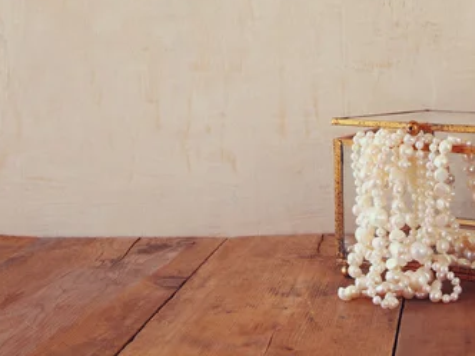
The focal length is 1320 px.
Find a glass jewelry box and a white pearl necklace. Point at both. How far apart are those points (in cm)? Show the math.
Glass jewelry box: at (469, 199), depth ≈ 85.5 cm
White pearl necklace: at (414, 220), depth ≈ 83.3 cm
Difference in the image plane ≈ 3.8 cm
Depth difference = 85.5 - 83.3 = 2.2 cm
Total distance = √(difference in the image plane² + depth difference²) = √(3.8² + 2.2²) = 4.4 cm
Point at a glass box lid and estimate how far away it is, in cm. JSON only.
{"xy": [438, 122], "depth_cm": 86.3}
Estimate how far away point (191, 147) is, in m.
0.999
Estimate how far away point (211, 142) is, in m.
0.998
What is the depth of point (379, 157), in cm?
84.1
